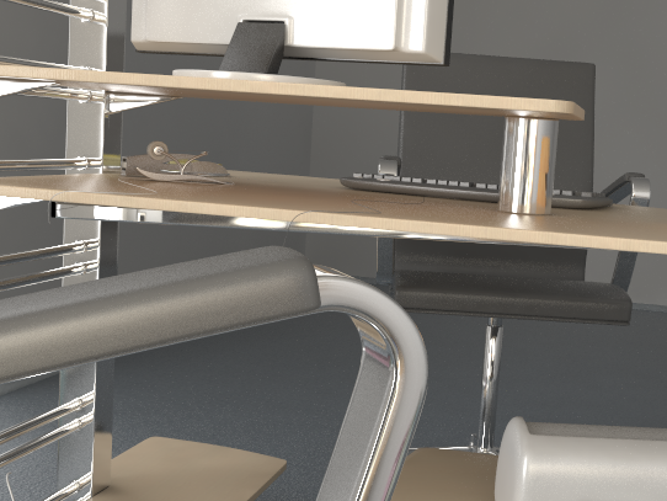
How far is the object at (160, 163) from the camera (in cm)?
189.9
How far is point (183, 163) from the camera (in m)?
1.784
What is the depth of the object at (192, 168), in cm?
209.4
